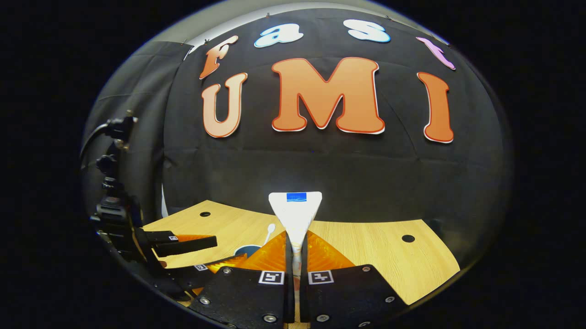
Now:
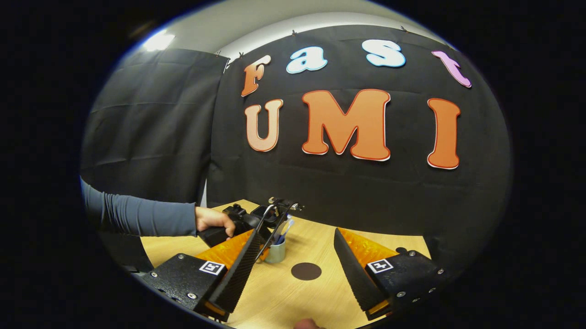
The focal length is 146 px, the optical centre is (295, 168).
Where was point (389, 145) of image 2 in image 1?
[383, 116]
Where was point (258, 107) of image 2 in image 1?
[217, 86]
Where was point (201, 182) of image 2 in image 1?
[157, 184]
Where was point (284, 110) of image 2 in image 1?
[248, 84]
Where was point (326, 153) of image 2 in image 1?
[304, 128]
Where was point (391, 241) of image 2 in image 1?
[392, 229]
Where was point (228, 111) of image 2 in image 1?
[184, 97]
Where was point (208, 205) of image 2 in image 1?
[168, 212]
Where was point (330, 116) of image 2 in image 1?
[307, 84]
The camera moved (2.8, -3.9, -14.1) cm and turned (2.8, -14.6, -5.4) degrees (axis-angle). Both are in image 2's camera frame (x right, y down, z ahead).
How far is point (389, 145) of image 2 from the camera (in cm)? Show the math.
Same point in image 1: (383, 116)
Lens distortion: too large to triangulate
Depth ≈ 41.2 cm
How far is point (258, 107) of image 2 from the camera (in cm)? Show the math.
Same point in image 1: (217, 86)
Lens distortion: too large to triangulate
Depth ≈ 71.6 cm
